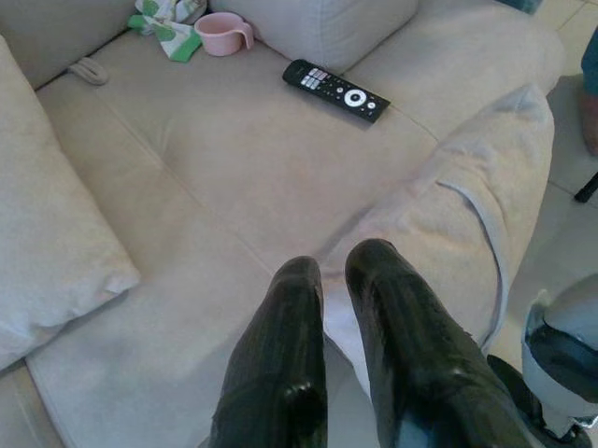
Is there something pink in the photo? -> Yes, there is.
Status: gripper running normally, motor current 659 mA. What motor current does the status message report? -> The status message reports a motor current of 659 mA.
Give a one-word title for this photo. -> Sofa
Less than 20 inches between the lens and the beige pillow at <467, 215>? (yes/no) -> Yes.
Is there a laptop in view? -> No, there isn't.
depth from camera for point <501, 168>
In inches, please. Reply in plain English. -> Approximately 13 inches.
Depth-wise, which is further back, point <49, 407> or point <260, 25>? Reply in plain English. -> Point <260, 25> sits farther back.
